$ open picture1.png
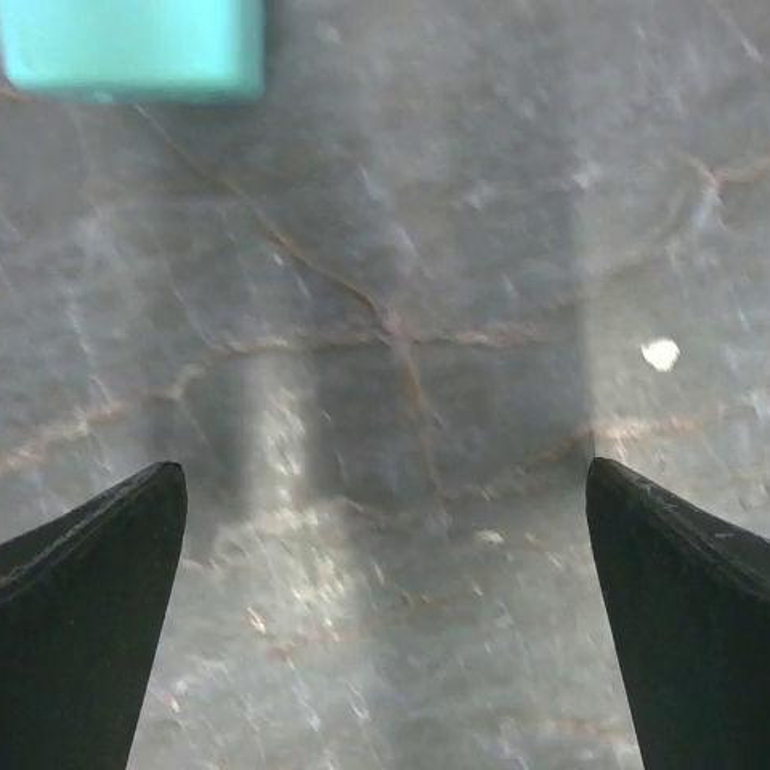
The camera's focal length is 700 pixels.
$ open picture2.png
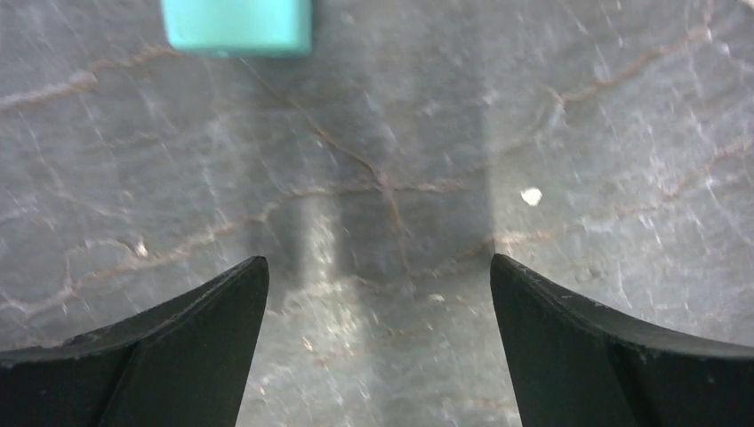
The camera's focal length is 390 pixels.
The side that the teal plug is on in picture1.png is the left.
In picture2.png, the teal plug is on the left.
